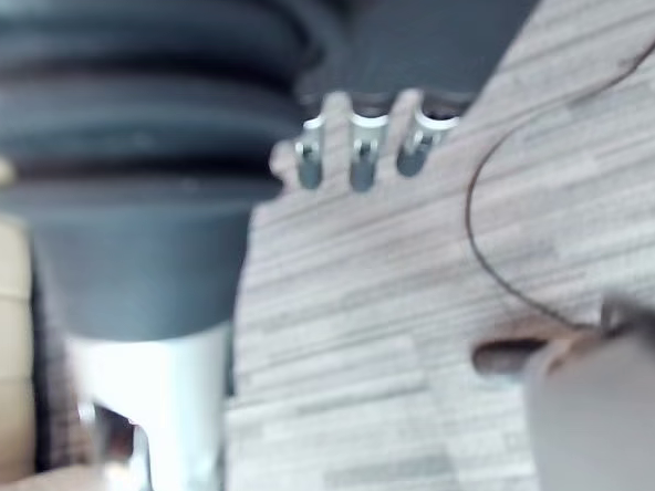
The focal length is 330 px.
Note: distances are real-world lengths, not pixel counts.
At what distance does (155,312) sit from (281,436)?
62.7cm

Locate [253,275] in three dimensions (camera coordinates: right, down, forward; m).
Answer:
(-0.155, 0.064, 0.688)

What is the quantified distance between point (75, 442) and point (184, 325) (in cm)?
95.1

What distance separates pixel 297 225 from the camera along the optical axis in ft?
2.248

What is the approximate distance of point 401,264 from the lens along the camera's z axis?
60.5cm

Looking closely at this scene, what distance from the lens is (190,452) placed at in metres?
0.121

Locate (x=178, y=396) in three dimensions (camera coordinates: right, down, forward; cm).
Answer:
(-5.1, 5.2, 10.9)

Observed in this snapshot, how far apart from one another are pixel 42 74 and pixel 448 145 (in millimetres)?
657

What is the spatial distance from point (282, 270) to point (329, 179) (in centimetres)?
20.8

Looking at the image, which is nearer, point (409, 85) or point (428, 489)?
point (409, 85)

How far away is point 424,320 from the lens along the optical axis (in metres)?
0.572

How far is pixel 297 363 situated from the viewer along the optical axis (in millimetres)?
616

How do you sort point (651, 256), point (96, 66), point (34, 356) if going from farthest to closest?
point (34, 356) > point (651, 256) > point (96, 66)

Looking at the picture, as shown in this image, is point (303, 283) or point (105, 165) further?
point (303, 283)

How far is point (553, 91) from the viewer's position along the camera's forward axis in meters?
0.599

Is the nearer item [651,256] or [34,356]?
[651,256]

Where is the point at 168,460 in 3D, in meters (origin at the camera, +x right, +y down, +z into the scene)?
(-0.061, 0.083, 0.120)

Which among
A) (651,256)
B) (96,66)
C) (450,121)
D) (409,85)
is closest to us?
(96,66)

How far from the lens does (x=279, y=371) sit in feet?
2.041

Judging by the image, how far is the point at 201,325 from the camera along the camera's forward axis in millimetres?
73

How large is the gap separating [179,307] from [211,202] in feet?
0.093

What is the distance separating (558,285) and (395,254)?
250 mm

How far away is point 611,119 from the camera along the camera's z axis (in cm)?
56.3
